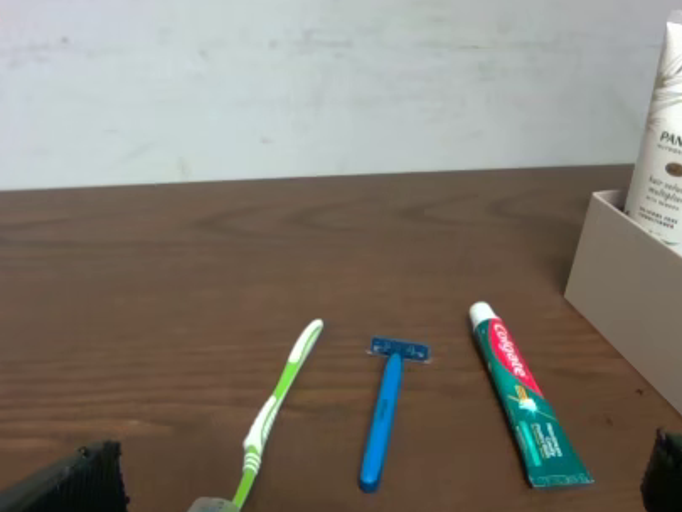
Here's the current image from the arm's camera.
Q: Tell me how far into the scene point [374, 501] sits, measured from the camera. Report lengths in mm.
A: 274 millimeters.
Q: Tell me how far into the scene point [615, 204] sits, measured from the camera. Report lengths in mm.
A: 378 millimeters.
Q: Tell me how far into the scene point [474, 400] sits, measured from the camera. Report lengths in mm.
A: 332 millimeters.
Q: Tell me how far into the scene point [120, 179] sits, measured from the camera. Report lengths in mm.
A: 596 millimeters.
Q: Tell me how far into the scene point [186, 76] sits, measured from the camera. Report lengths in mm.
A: 550 millimeters.
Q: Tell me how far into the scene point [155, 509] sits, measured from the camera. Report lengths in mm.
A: 272 millimeters.
